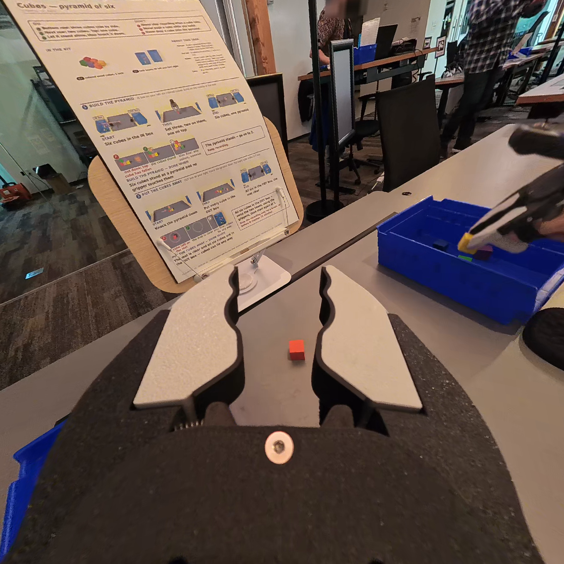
(1) I'd like the distance from the camera to the dark mat at column 274, row 381. Report lengths in mm. Answer in a sentence.
Solution: The dark mat at column 274, row 381 sits about 398 mm away.
(2) What's the distance to the surface at column 243, row 208 from the camera position, in mm? Tell me briefly.
Solution: 453 mm from the camera.
(3) From the camera's viewpoint, is the surface at column 140, row 307 closer in than the orange-red cube at column 296, row 350? (Y/N)
Solution: N
(4) What's the depth to the surface at column 192, row 422, in mm? Answer in a sentence.
Solution: The depth is 65 mm.
(5) How far are the orange-red cube at column 296, row 350 and the dark mat at column 274, row 381 from each other, in mm? Tell me briefly.
Solution: Best guess: 63 mm.
(6) distance from camera to the surface at column 100, row 18, in mm? Answer in a sentence.
Solution: I'd estimate 351 mm.
(7) From where the camera sits, does the surface at column 126, row 137 lie nearer than the surface at column 499, row 117? (Y/N)
Solution: Y
